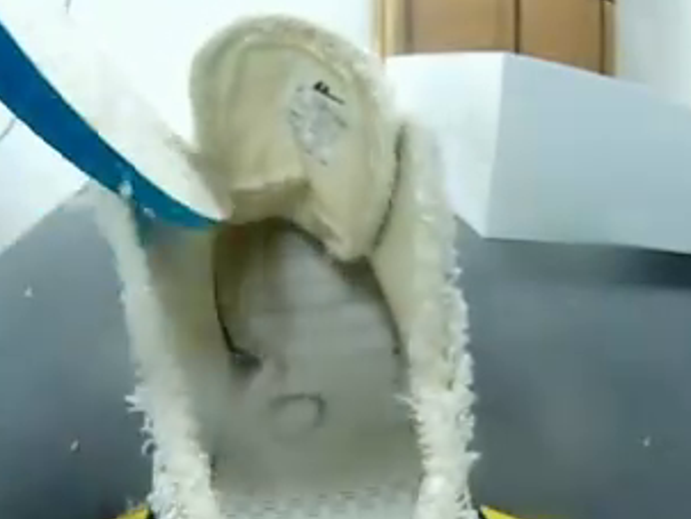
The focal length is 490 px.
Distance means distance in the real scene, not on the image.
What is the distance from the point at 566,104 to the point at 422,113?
19.7 centimetres

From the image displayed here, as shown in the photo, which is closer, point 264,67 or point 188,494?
point 188,494

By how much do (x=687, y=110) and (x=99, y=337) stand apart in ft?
1.544

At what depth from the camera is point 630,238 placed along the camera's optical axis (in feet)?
1.248

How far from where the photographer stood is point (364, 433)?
140 millimetres

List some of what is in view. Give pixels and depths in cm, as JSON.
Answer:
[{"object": "shoe", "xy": [307, 426], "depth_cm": 14.1}]

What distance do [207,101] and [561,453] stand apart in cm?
17.3

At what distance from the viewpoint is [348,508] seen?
113 millimetres

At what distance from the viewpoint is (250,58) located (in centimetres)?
14.9

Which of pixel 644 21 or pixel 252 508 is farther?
pixel 644 21

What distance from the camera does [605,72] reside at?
1397mm

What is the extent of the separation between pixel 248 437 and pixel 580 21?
5.521 ft

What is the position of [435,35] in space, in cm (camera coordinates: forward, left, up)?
(129.7, -26.6, 66.4)

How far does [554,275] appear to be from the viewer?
30.6 centimetres

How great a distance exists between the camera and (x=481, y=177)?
36.6 cm

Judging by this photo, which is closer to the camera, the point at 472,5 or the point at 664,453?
the point at 664,453

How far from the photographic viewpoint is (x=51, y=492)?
120 mm

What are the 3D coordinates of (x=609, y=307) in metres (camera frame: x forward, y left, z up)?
(0.265, -0.162, -0.023)
